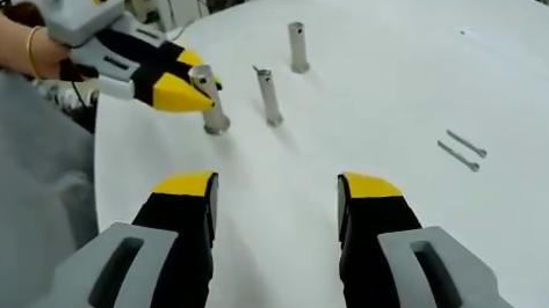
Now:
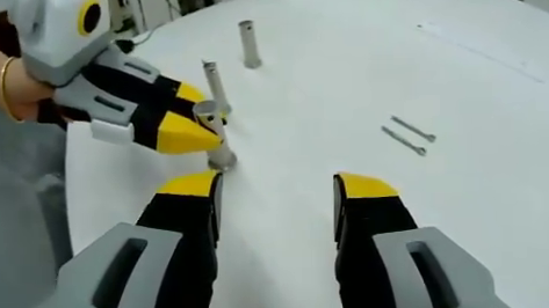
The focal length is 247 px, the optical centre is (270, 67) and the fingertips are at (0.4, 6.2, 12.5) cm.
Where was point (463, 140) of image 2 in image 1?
[509, 156]
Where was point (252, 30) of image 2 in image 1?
[302, 33]
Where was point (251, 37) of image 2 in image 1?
[301, 40]
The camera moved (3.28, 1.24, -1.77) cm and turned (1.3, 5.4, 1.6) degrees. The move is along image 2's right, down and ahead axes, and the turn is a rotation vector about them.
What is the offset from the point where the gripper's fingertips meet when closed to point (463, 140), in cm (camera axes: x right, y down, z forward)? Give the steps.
In image 1: (509, 156)
Lens distortion: too large to triangulate
Depth ≈ 17.7 cm
Right of the camera ≈ 18.8 cm
Down from the camera ≈ 7.1 cm
From the fingertips = (right, down, depth) − fingertips = (18.8, 7.1, 17.7) − (0.4, 6.2, 12.5) = (18.4, 0.9, 5.2) cm
Is that point where the fingertips would close? no
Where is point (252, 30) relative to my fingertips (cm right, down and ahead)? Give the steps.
In image 1: (302, 33)
Lens distortion: small
Corrected for the turn = (302, 33) rotated by (-1.3, -5.4, -1.6) degrees = (278, 38)
Disparity in x = 278 − 252 = 26 px
Pixels from centre = 278 − 270 = 8 px
Depth = (focal length × move right − pixels from centre × move ahead) ÷ disparity = (247 × 3.28 − 8 × (-1.77)) ÷ 26 = (810.16 − (-14.16)) ÷ 26 = 824.32 ÷ 26 = 31.7 cm
Right of the camera ≈ -2.3 cm
Down from the camera ≈ -4.9 cm
From the fingertips = (right, down, depth) − fingertips = (-2.3, -4.9, 31.7) − (0.4, 6.2, 12.5) = (-2.7, -11.1, 19.2) cm
Is that point where the fingertips would close? no
